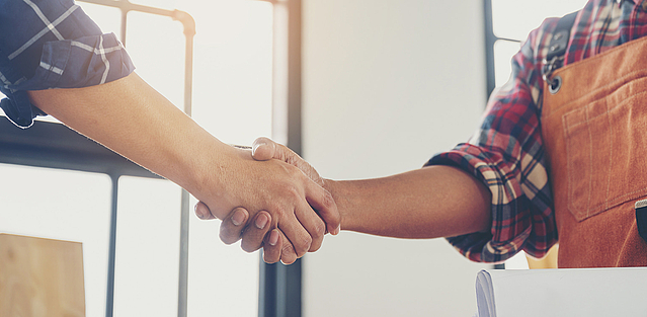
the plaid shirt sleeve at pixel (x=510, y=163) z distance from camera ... 95.2 centimeters
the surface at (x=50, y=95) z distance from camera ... 77.3 centimeters
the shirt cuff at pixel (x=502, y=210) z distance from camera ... 92.3 centimeters
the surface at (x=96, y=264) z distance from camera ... 137.6 centimeters
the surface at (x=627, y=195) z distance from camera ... 81.4 centimeters
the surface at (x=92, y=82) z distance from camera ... 76.7 centimeters
